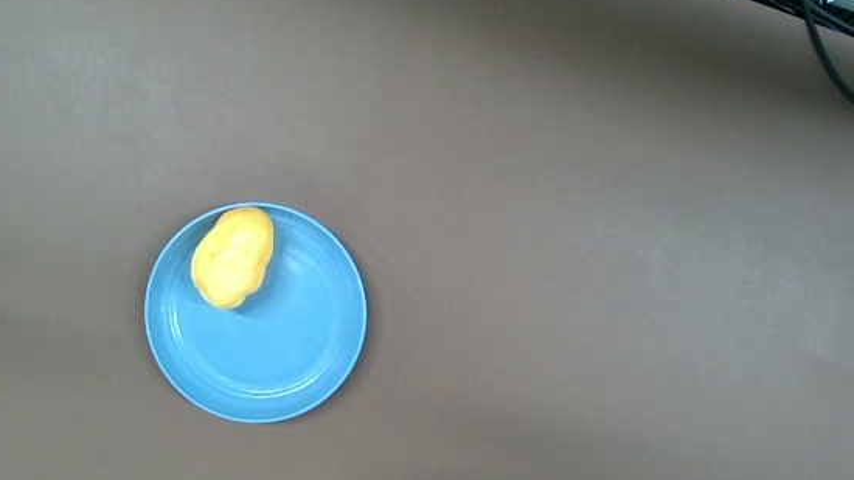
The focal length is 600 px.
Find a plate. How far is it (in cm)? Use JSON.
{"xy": [266, 361], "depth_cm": 55.2}
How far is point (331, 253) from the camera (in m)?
0.541
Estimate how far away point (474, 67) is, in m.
0.543
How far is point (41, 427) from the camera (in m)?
0.563
